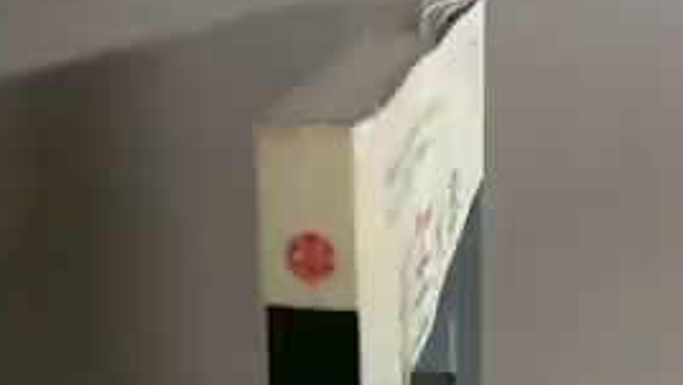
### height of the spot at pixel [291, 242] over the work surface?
~18 cm

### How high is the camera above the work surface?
~26 cm

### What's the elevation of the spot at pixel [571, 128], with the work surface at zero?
~0 cm

